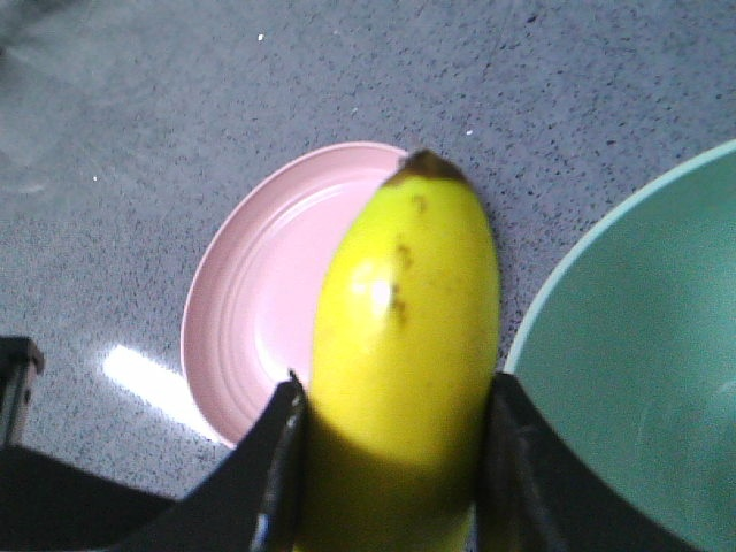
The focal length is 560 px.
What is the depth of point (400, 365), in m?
0.09
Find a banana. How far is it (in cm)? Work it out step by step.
Location: (407, 321)
Edges: (314, 347), (493, 362)
Span in the image = √((493 − 314)² + (362 − 347)²) = 180 px
Actual span ≈ 3.1 cm
Distance = focal length × actual span / span in the image = 560 × 3.1 / 180 = 9.6 cm
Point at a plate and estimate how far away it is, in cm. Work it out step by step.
Location: (254, 292)
Edges: (211, 424), (327, 148)
Span in the image = √((327 − 211)² + (424 − 148)²) = 299 px
Actual span ≈ 18.6 cm
Distance = focal length × actual span / span in the image = 560 × 18.6 / 299 = 34.8 cm
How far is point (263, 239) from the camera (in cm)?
39.3
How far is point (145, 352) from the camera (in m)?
0.42
